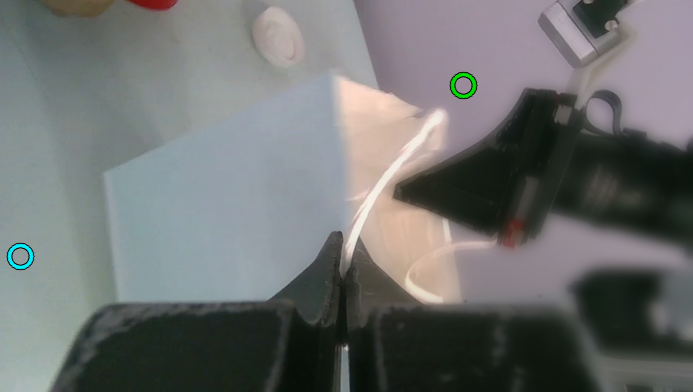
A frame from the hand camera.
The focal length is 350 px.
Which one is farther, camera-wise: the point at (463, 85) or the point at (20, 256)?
The point at (463, 85) sits farther back.

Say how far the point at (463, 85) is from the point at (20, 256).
Roughly 803 millimeters in a straight line.

